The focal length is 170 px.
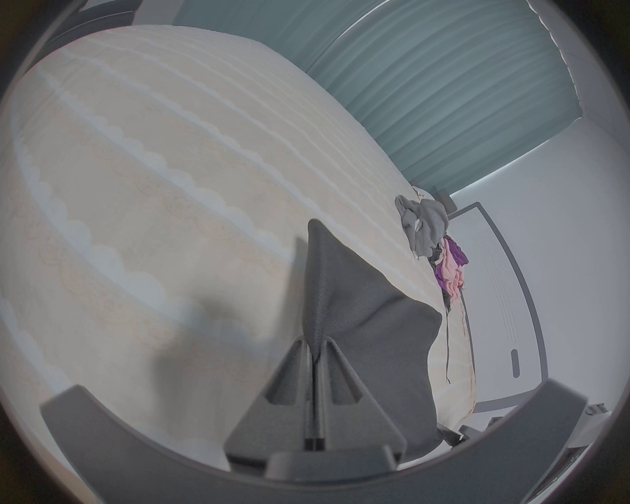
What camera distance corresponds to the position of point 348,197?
0.27 metres

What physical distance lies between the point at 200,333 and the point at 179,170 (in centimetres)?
12.0

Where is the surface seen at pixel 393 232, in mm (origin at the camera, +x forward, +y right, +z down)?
(360, 179, -45)

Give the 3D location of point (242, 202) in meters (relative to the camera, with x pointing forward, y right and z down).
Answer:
(0.135, -0.061, -0.042)

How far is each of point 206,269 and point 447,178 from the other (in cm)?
197.7

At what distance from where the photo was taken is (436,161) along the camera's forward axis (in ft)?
4.04

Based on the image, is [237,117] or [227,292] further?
[237,117]

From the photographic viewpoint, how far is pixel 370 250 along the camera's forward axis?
24.9cm

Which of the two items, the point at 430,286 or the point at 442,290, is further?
the point at 442,290

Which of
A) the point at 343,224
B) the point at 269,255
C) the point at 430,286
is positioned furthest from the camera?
the point at 430,286

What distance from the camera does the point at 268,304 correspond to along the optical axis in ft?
0.39

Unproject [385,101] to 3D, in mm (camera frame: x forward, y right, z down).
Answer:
(988, 549, -1171)

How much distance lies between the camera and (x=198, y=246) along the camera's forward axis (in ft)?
0.33

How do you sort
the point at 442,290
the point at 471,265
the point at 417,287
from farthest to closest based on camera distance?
the point at 471,265 → the point at 442,290 → the point at 417,287

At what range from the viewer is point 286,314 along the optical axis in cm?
12.3

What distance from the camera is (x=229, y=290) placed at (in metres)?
0.10

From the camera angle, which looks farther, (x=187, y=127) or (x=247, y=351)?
(x=187, y=127)

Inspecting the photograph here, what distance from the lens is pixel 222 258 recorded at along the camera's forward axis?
10.8 centimetres

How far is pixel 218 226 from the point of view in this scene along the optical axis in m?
0.11

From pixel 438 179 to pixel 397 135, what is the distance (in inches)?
24.35

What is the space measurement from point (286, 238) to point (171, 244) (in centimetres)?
9.2

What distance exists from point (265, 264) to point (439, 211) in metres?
0.53

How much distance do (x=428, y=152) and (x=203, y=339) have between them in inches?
70.89
